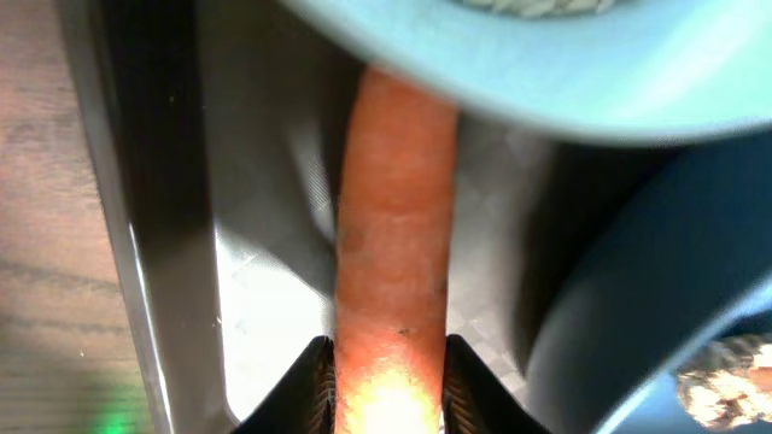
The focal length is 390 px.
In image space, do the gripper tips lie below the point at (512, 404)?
No.
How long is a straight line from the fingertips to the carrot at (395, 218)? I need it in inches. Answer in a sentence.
From the end effector fingertips to the carrot at (395, 218) it is 1.6 inches.
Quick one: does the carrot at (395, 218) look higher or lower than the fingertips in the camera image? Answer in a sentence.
In the camera image, the carrot at (395, 218) appears higher than the fingertips.
